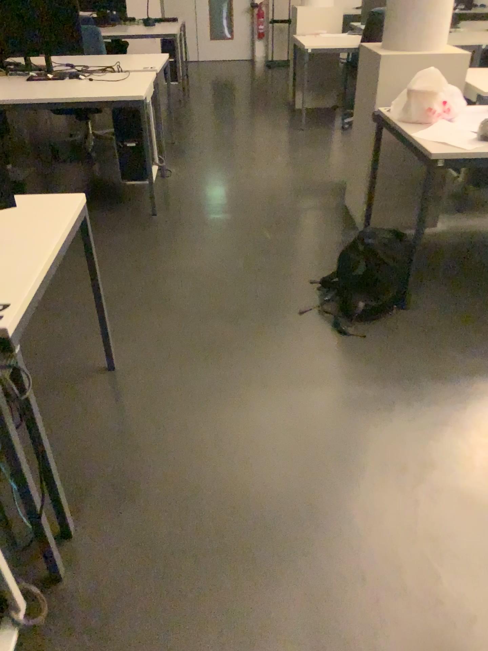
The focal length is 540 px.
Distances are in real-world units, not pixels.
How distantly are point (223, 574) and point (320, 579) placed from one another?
0.85 ft

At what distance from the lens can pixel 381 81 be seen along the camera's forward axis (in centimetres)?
281

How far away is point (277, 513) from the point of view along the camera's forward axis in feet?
5.30

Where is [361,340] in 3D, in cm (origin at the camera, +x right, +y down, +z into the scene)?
(51, 10, 233)

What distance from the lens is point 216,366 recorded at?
221 cm

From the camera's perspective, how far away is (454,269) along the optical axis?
112 inches

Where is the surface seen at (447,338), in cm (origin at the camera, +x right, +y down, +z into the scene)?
(88, 9, 234)

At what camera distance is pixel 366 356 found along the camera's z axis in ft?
7.36

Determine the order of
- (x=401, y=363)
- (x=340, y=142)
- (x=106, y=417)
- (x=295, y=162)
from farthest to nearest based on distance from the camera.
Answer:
(x=340, y=142), (x=295, y=162), (x=401, y=363), (x=106, y=417)

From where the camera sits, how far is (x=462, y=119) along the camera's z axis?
2.57m

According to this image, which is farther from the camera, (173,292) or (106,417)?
(173,292)

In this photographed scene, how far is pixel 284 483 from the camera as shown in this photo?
171 centimetres

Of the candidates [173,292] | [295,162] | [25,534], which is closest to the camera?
[25,534]

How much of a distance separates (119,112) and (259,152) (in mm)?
1531

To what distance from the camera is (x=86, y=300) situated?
2660 millimetres

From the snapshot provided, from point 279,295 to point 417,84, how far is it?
1.15 m

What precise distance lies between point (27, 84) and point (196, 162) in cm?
143

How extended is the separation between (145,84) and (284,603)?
2985 millimetres

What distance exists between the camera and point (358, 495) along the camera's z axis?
1.66 m

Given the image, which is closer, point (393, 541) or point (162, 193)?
point (393, 541)

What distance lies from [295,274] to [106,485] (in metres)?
1.54

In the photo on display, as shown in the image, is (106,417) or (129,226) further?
(129,226)

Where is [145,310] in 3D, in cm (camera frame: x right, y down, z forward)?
(-47, -4, 257)
